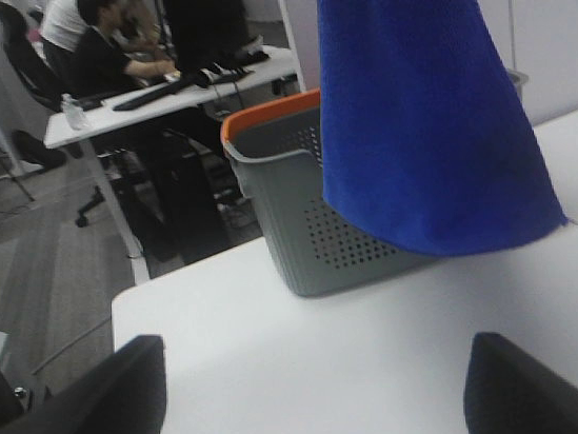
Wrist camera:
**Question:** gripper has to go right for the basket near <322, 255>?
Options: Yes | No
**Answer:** Yes

